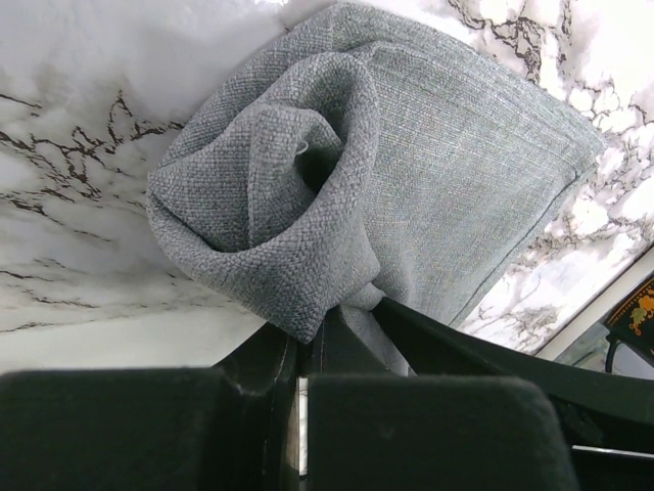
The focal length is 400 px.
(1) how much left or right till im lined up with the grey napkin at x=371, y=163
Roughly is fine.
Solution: The off-center distance of the grey napkin from the gripper centerline is 2 centimetres to the right.
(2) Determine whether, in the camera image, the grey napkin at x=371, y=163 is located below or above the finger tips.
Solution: The grey napkin at x=371, y=163 appears above the finger tips in the camera image.
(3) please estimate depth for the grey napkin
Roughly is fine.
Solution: Relative to the camera, the grey napkin sits at a depth of 11 centimetres.
